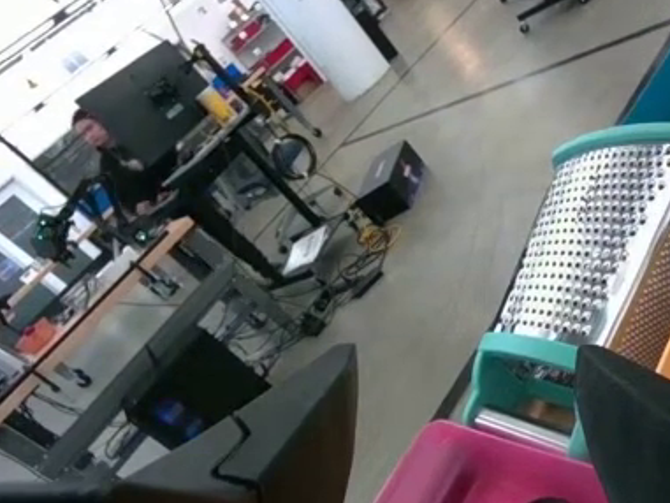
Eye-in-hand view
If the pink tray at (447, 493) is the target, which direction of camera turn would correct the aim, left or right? right
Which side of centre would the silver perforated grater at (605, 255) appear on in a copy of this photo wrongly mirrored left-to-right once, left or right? left
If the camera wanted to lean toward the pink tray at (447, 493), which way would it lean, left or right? right
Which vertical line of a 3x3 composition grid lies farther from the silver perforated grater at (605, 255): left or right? left
